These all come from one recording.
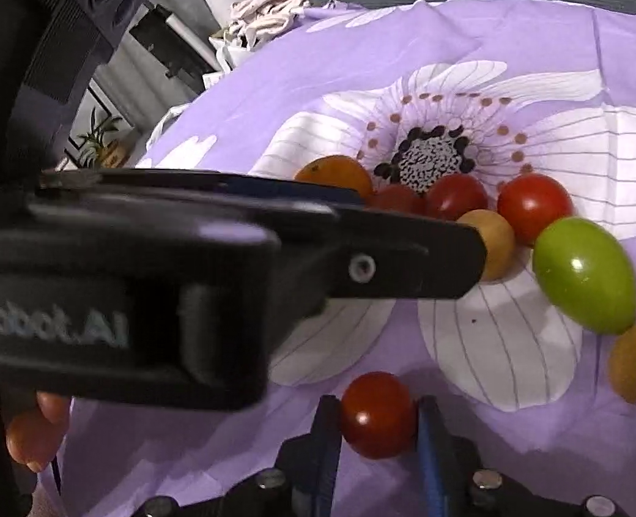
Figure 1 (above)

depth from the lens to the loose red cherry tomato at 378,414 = 10.2 cm
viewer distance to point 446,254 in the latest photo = 8.2 cm
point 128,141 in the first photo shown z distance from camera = 208.2 cm
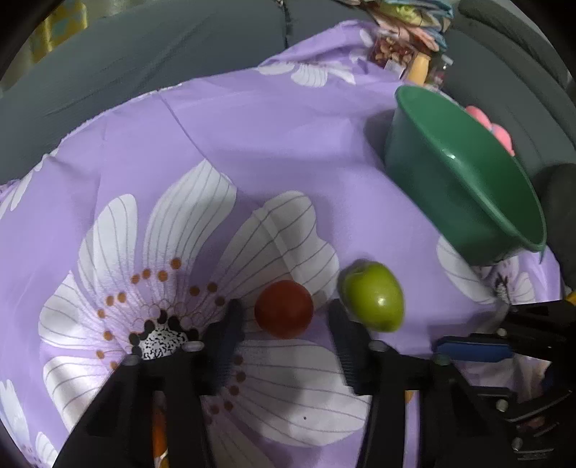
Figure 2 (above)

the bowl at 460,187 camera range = 10.1 cm
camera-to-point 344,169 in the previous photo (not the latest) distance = 17.5 cm
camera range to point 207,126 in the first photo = 38.6 cm
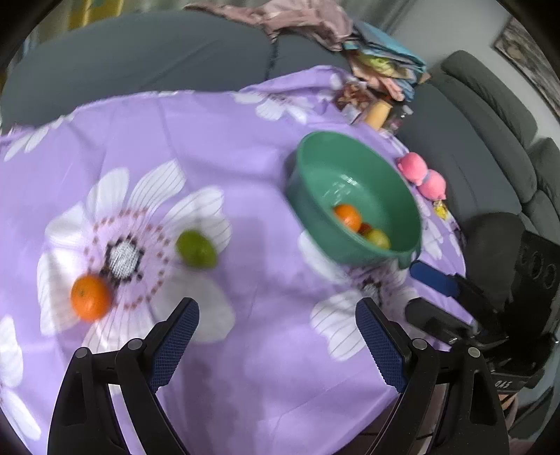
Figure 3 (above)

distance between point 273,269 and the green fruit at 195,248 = 8.1 cm
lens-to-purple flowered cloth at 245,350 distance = 17.9 cm
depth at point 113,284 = 16.2 cm
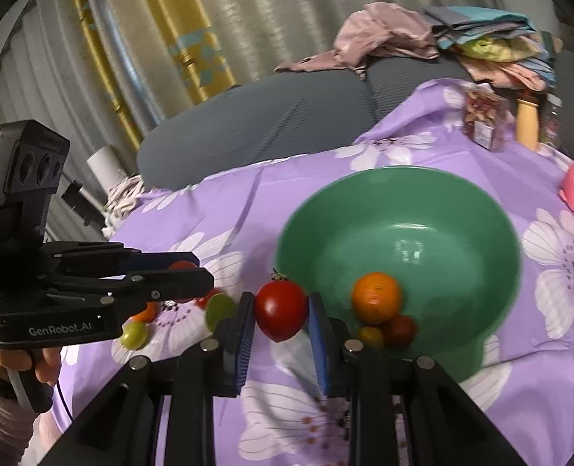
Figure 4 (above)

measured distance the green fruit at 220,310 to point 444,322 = 22.0 cm
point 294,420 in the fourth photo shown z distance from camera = 12.5 cm
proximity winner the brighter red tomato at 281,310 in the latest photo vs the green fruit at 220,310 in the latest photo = The brighter red tomato
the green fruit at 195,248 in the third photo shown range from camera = 18.8 cm
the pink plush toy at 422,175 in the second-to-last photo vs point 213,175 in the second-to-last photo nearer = Point 213,175 in the second-to-last photo
